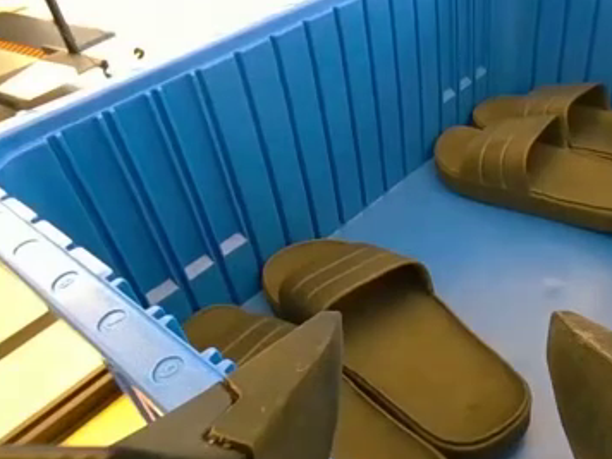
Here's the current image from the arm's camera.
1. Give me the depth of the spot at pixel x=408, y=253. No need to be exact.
19 in.
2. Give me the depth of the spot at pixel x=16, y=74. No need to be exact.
133 in.
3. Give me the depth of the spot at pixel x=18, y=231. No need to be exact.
9 in.
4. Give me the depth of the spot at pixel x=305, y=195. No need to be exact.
19 in.
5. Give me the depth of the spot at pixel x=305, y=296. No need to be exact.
16 in.
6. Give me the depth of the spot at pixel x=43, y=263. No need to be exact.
9 in.
